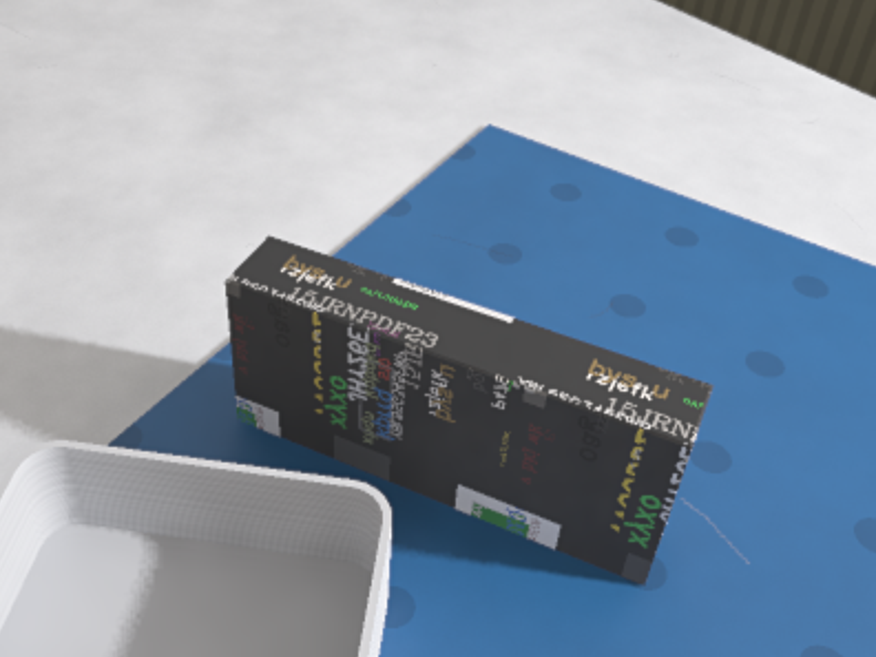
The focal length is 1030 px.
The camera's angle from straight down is 48°.
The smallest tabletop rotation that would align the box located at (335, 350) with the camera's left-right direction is 24°.
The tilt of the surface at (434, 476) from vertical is 0°.
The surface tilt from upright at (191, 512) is 0°.
